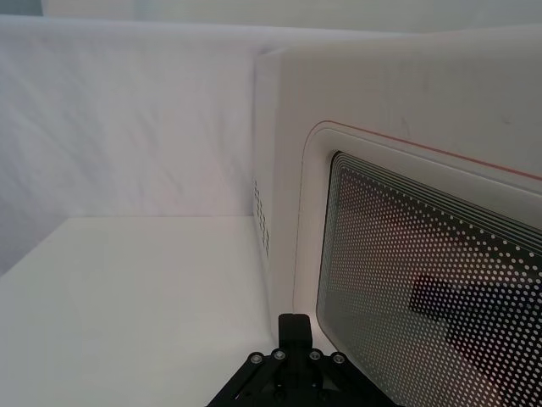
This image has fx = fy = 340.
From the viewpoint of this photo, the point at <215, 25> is 46 centimetres away.
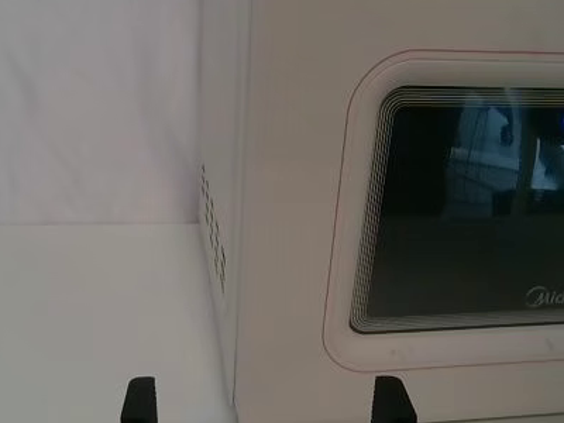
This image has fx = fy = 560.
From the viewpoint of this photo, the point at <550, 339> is 30 centimetres away.
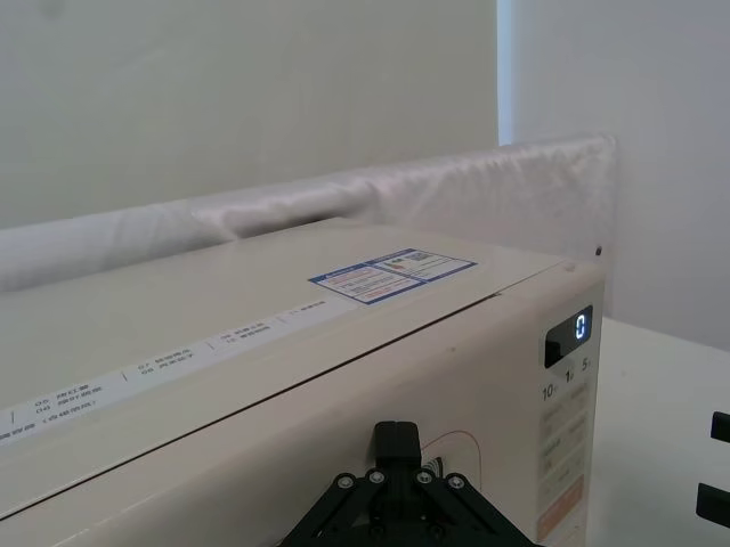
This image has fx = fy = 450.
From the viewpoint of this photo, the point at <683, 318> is 80 centimetres away.
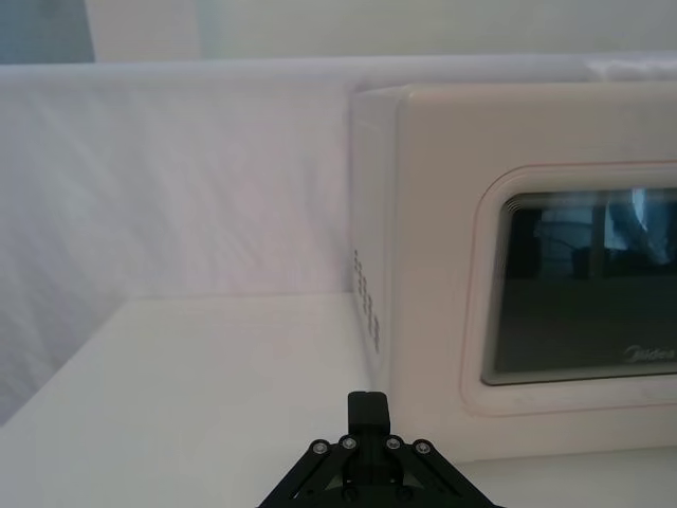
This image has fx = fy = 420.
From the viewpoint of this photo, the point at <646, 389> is 27 centimetres away.
